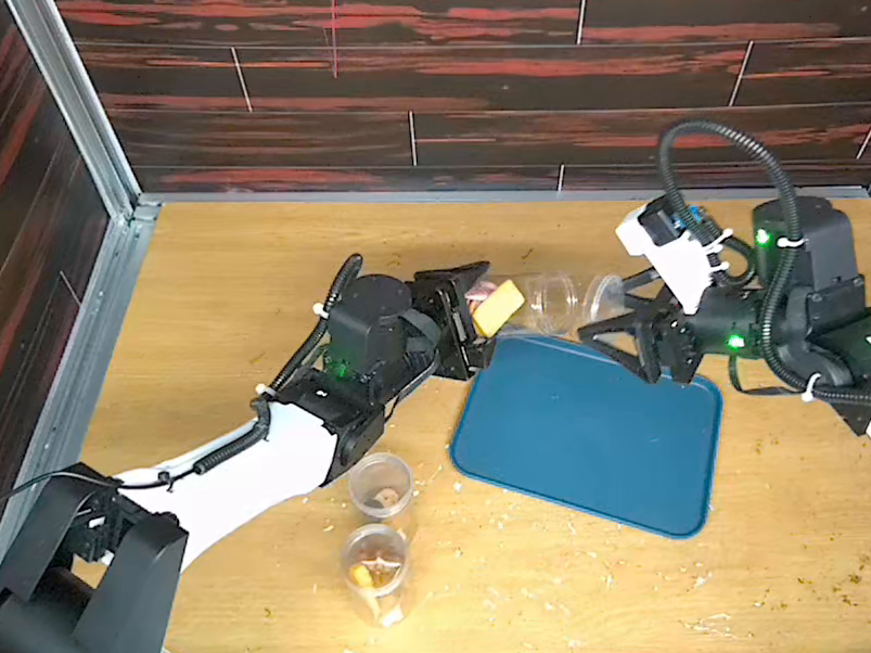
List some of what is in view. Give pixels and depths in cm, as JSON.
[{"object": "near clear jar", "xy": [376, 559], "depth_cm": 79.1}]
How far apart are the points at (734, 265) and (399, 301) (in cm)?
27.4
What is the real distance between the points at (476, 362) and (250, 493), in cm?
30.4
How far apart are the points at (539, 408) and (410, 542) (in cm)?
22.6
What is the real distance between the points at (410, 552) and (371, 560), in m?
0.102
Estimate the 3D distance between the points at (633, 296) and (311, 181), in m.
0.662
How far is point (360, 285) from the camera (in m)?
0.676
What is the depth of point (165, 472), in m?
0.502
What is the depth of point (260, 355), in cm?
104.9
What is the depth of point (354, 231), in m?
1.188
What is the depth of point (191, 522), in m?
0.481
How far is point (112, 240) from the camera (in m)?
1.237
